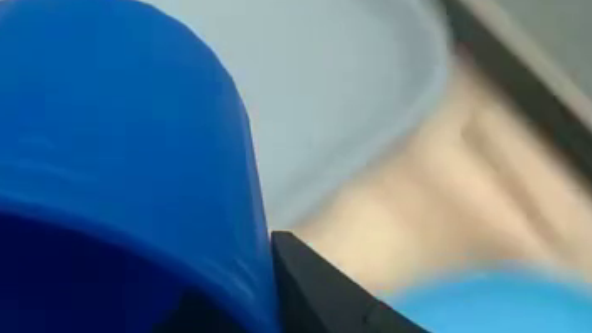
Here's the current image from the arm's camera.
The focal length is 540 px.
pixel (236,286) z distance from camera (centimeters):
7
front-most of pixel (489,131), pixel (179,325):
pixel (179,325)
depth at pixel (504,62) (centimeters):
38
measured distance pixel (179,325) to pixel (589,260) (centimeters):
36
